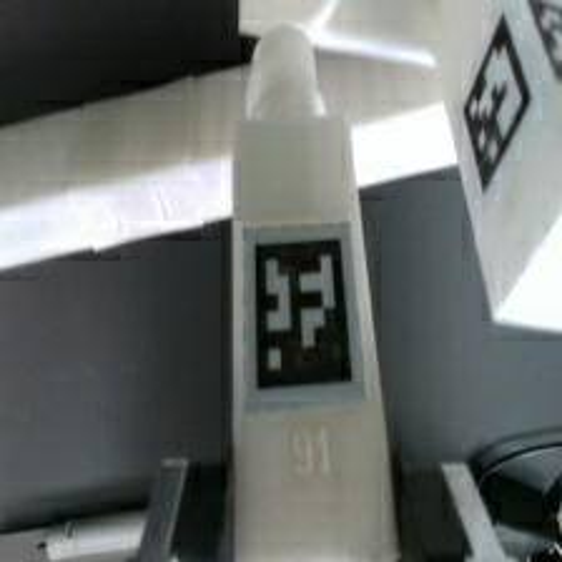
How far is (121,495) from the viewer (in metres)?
0.407

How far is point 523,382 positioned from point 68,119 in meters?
0.349

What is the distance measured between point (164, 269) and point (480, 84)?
0.182m

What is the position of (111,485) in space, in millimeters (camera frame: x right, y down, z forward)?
(-171, 116, 392)

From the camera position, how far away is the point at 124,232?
0.174 m

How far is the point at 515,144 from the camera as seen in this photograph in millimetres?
102

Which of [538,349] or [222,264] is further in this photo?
[538,349]

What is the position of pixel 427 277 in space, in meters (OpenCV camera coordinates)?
(0.093, 0.000, 0.258)

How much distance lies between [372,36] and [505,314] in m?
0.068

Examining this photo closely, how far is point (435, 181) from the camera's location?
0.713 feet

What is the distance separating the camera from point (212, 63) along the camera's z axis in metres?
0.173

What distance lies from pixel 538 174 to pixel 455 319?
202 mm

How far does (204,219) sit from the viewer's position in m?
0.173

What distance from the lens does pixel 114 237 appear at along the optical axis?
6.91 inches

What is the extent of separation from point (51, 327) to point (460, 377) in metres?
0.305

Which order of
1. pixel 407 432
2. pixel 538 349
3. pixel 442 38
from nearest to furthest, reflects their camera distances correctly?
pixel 442 38
pixel 538 349
pixel 407 432

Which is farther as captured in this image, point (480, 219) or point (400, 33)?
point (400, 33)

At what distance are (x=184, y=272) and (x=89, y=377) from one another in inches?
4.19

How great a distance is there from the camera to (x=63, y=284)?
0.241 metres

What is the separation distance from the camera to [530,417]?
37.3 centimetres

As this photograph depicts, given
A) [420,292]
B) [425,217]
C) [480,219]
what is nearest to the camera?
[480,219]

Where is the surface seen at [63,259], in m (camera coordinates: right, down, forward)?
(-0.128, -0.005, 0.231)

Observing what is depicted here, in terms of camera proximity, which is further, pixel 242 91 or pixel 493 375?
pixel 493 375
